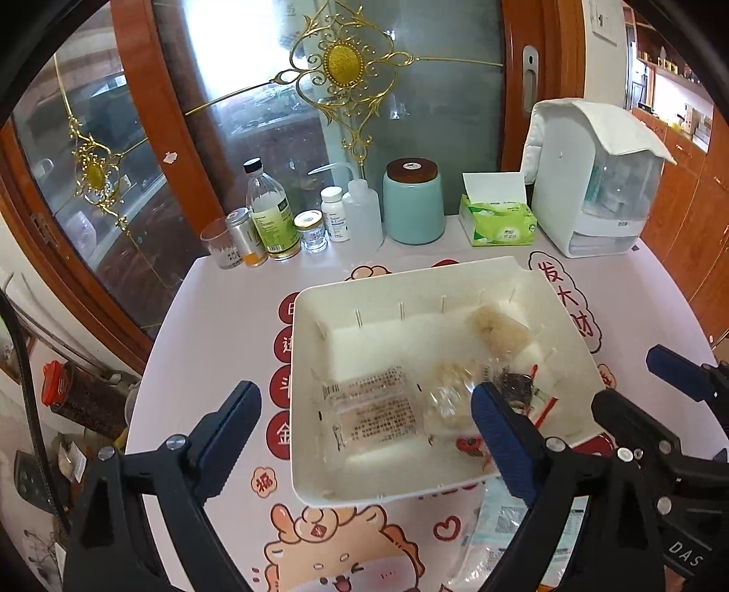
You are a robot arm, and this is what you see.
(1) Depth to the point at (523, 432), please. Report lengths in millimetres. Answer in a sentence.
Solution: The z-distance from the camera to the point at (523, 432) is 73 mm.
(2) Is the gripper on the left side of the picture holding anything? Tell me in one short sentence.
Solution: No, the gripper on the left isn't holding anything.
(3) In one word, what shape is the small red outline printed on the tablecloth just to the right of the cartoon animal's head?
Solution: Heart
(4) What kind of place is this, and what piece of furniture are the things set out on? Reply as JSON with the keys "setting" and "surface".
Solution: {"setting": "home interior", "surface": "table"}
